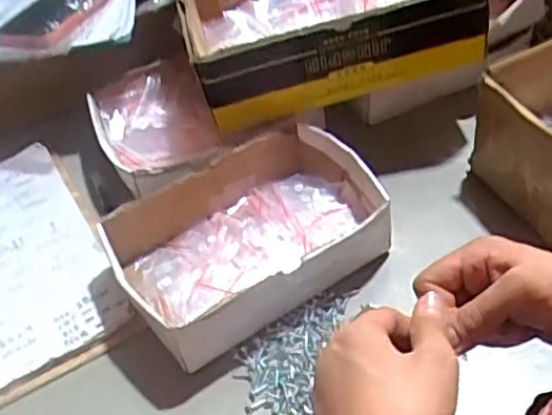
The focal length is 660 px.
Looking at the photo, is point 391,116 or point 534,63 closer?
point 534,63

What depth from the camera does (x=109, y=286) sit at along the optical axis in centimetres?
65.2

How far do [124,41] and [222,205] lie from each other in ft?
0.93

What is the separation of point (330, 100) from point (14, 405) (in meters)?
0.44

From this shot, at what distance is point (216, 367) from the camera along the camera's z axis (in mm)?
585

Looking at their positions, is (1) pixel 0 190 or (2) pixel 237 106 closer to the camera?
(2) pixel 237 106

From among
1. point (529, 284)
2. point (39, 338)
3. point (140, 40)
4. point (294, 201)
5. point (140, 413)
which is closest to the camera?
point (529, 284)

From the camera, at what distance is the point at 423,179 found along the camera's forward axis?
2.394ft

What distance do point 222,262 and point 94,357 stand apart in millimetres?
150

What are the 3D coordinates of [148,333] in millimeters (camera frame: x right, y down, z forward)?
(-118, 117, 618)

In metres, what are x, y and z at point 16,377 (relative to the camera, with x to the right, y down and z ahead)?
(-0.230, 0.151, 0.593)

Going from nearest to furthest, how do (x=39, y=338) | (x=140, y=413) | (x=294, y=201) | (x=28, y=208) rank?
(x=140, y=413) → (x=39, y=338) → (x=294, y=201) → (x=28, y=208)

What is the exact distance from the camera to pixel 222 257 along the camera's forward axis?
2.182 feet

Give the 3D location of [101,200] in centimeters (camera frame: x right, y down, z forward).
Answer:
(-20.7, -0.9, 79.1)

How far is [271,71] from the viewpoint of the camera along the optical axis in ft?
2.27

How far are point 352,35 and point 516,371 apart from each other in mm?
354

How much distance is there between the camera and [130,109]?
869 millimetres

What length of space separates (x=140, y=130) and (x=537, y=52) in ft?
1.55

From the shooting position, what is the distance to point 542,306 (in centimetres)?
38.7

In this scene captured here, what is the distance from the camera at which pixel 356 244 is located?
612 millimetres

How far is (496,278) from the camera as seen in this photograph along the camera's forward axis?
0.41 m

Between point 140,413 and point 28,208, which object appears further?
point 28,208

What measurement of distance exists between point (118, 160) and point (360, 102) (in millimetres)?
283
